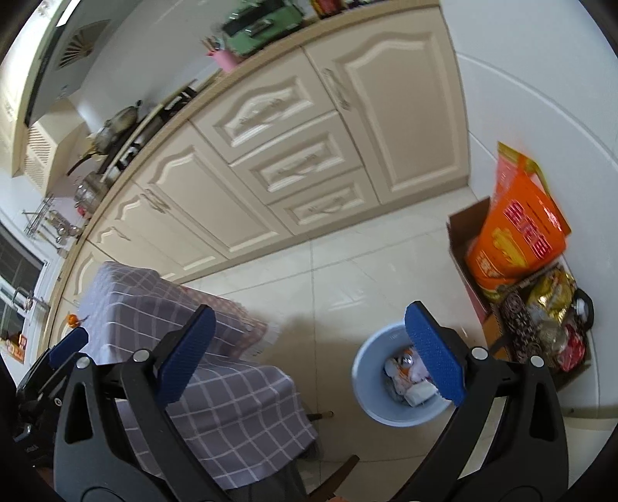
**Question:** Pick the farther one: the spot at (286, 295) or the spot at (126, 351).
**Answer:** the spot at (286, 295)

**Question:** Work out which of the spot at (275, 267) and the spot at (396, 177) is closer to the camera.
**Answer:** the spot at (396, 177)

**Question:** closer one? the spot at (425, 107) / the spot at (347, 370)
**Answer:** the spot at (425, 107)

**Question:** Can you estimate how far the spot at (126, 351) is from the spot at (347, 370) in centimetres?
**Answer:** 70.5 centimeters

